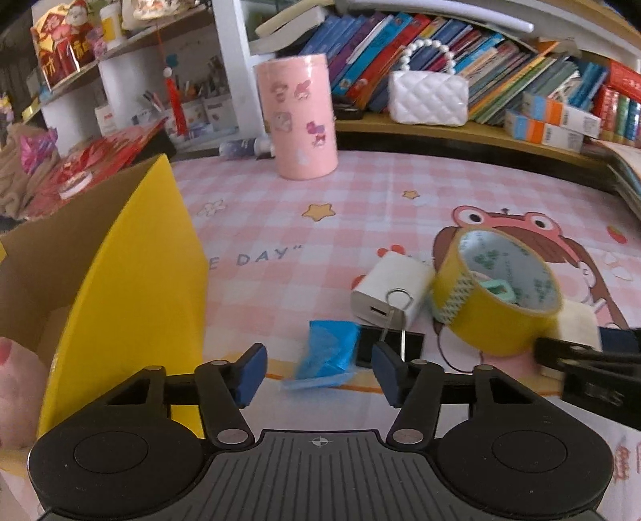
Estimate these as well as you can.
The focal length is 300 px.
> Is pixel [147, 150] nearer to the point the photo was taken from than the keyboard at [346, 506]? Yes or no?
No keyboard visible.
